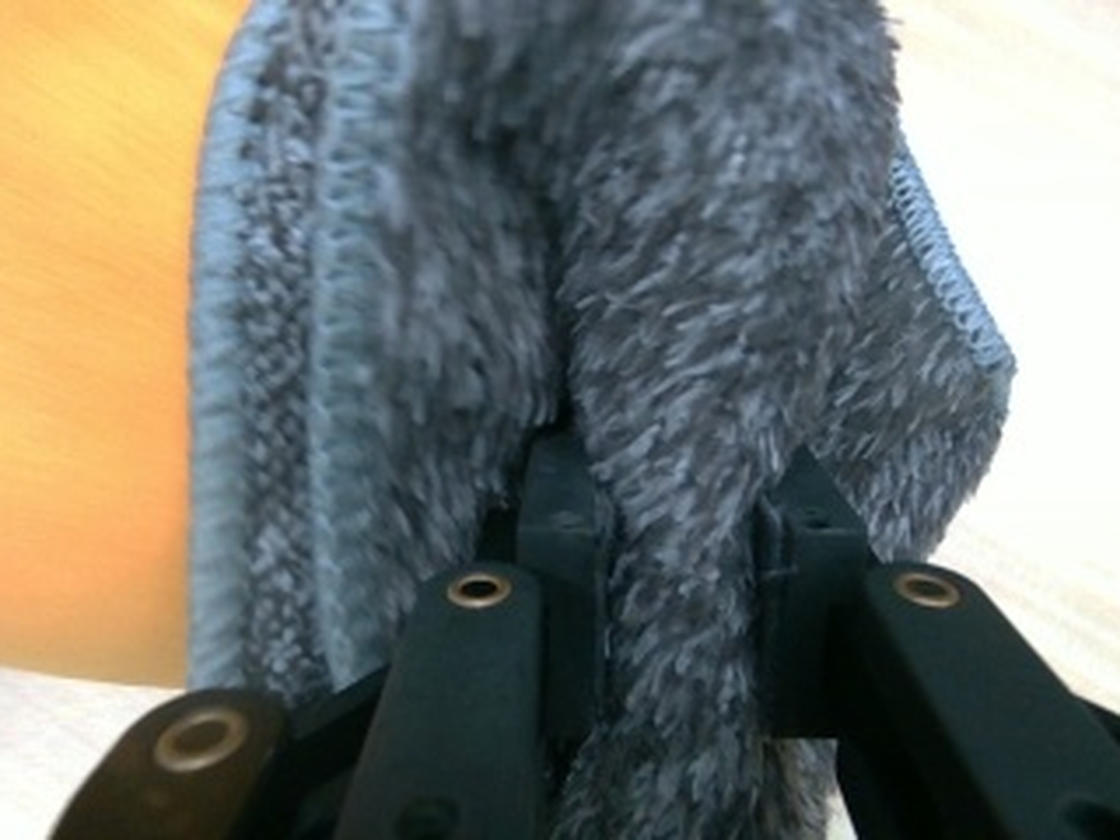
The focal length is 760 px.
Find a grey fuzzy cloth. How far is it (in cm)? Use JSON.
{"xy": [551, 197], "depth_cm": 7.8}
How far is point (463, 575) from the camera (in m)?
0.070
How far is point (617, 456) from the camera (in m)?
0.078
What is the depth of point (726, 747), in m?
0.077
